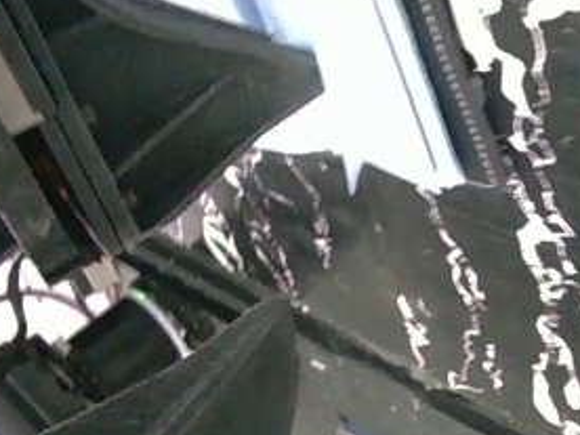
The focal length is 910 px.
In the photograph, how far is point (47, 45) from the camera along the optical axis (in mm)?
218

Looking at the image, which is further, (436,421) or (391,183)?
(436,421)

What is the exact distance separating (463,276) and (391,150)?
0.06 meters

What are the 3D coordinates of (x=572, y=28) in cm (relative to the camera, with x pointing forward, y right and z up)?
(21.0, 6.8, 4.5)

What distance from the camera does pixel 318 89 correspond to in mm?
288

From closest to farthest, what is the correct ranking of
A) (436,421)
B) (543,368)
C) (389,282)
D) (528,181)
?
1. (528,181)
2. (543,368)
3. (389,282)
4. (436,421)

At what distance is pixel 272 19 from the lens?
0.29 meters

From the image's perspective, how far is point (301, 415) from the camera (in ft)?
1.77

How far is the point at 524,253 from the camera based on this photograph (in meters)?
0.28

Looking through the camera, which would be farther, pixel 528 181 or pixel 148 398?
pixel 528 181

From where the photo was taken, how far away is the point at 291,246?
0.41 metres

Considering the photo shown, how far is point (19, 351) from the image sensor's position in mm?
539

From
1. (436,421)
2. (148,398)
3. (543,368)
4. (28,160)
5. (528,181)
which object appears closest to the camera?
(148,398)

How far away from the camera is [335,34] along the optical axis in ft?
0.87

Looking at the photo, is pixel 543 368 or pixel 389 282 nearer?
pixel 543 368

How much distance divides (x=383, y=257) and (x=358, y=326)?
6.5cm

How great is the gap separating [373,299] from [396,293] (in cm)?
2.0

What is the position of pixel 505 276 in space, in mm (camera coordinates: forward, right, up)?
(296, 72, -20)

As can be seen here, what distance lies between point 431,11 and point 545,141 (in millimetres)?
47

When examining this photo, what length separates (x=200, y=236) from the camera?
0.48 m

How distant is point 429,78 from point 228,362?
15.8cm

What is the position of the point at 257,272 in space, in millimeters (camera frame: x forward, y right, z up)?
(458, -14, -27)

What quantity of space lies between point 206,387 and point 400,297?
0.26m
